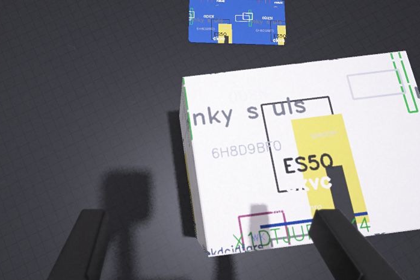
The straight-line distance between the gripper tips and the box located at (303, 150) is 84 millimeters.
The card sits 211 millimeters from the gripper's fingertips.
